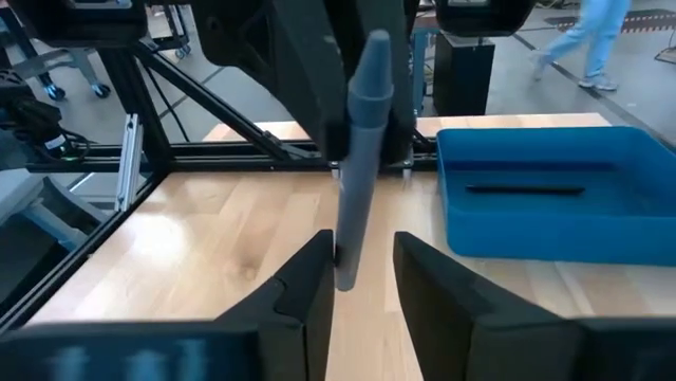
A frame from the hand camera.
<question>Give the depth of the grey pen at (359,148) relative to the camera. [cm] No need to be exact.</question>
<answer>7</answer>
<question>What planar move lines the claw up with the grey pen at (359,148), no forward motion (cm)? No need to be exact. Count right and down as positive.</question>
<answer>(-1, -4)</answer>
